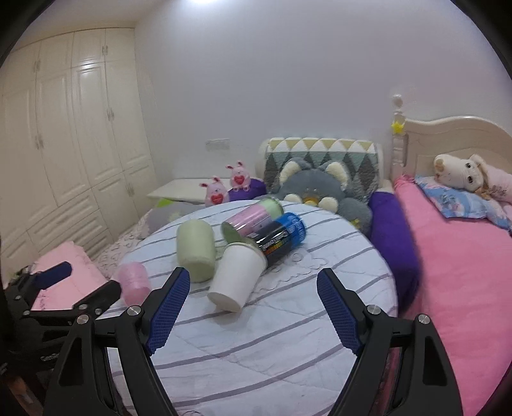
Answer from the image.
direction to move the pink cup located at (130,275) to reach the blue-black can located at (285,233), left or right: right
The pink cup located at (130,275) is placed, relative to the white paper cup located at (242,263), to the left in this shot.
